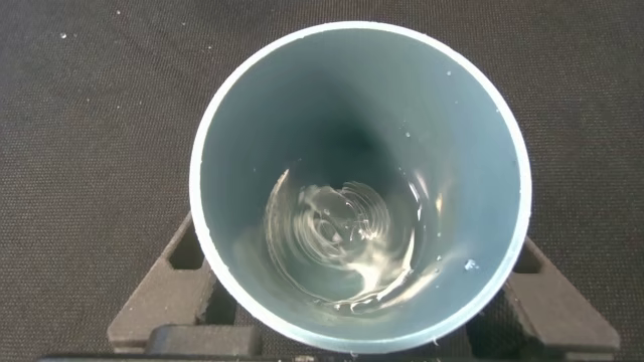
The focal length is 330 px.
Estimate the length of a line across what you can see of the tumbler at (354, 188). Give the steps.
Actual size ≈ 7.4 cm
Endpoints: (189, 188), (530, 188)
Apparent size = 530 - 189 = 341 px
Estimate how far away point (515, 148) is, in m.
0.072
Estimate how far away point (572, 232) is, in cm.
16.0
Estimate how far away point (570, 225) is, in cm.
16.1
